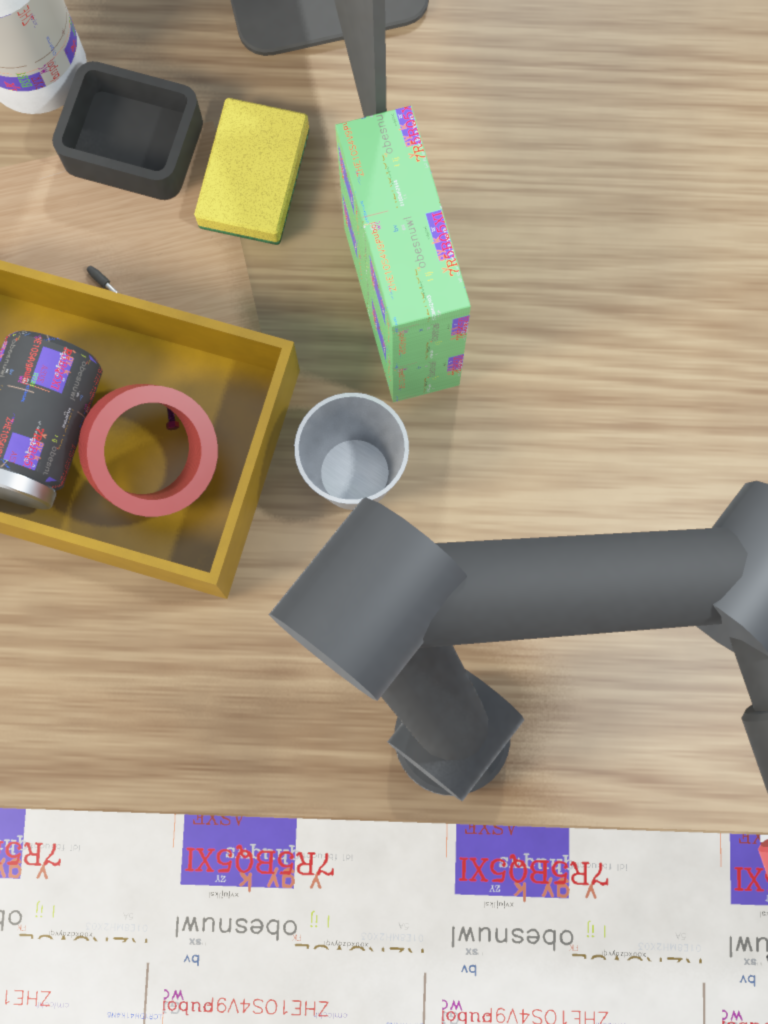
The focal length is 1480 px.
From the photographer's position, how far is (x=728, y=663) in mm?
1179

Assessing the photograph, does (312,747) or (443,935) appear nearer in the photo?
(312,747)

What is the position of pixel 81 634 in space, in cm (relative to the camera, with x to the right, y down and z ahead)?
(-24.3, 9.8, 118.8)

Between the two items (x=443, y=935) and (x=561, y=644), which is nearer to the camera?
(x=561, y=644)

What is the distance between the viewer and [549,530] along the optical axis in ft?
3.943

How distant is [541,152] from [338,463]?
0.324 metres

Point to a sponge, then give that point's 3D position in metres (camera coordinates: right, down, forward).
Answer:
(252, 171), at (-0.110, -0.285, 1.238)

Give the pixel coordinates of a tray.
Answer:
(128, 130)

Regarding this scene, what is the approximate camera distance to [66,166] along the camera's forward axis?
125.1 cm

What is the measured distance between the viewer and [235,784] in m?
1.163

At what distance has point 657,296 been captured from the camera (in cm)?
124.2

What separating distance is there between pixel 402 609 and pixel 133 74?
0.714 metres

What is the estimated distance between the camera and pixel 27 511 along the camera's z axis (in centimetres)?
120.5

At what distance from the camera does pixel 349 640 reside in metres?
0.694

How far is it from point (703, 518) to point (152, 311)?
472mm

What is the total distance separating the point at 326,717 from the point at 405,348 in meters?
0.301

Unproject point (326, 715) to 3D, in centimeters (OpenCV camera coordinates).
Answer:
(-4.6, 16.1, 117.3)

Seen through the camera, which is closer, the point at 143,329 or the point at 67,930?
the point at 143,329

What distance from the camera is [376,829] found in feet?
5.903
